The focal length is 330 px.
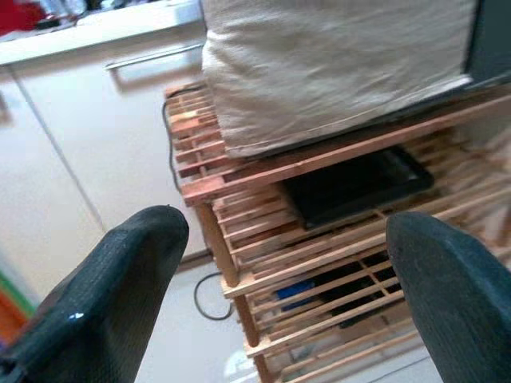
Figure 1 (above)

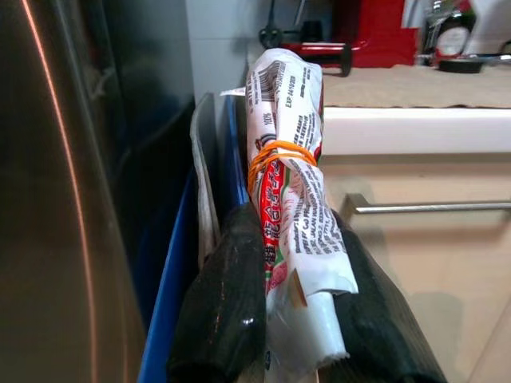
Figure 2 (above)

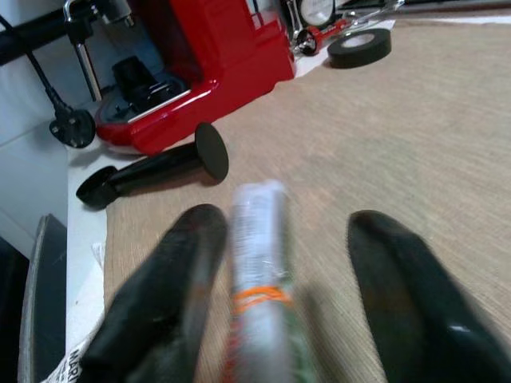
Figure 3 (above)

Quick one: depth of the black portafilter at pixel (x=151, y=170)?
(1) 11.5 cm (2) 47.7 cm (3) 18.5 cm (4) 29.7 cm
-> (4) 29.7 cm
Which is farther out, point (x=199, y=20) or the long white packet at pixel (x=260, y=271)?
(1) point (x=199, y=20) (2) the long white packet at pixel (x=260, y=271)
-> (1) point (x=199, y=20)
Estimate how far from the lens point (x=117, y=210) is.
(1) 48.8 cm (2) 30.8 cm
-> (2) 30.8 cm
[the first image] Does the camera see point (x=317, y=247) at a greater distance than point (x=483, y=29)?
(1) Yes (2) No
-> (1) Yes
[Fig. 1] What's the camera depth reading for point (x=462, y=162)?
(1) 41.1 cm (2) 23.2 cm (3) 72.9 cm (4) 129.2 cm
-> (3) 72.9 cm
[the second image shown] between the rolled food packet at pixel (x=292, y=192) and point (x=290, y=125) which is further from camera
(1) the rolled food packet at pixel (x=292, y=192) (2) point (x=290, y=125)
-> (2) point (x=290, y=125)
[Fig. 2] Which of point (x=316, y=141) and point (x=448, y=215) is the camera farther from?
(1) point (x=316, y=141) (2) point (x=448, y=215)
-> (2) point (x=448, y=215)
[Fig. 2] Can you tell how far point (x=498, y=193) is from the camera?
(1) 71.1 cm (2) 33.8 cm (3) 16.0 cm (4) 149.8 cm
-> (2) 33.8 cm
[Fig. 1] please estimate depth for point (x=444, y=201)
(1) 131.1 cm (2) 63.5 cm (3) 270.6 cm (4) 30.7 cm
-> (2) 63.5 cm
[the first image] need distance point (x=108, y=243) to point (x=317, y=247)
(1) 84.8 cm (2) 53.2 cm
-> (2) 53.2 cm
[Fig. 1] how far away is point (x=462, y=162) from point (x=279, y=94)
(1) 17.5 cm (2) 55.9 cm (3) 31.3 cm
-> (2) 55.9 cm
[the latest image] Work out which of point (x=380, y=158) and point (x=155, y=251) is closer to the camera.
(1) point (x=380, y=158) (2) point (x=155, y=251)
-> (2) point (x=155, y=251)
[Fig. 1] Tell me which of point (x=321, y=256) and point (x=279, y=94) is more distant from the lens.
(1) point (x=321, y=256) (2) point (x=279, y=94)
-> (1) point (x=321, y=256)
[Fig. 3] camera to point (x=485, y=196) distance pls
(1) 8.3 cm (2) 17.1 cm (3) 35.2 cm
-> (2) 17.1 cm
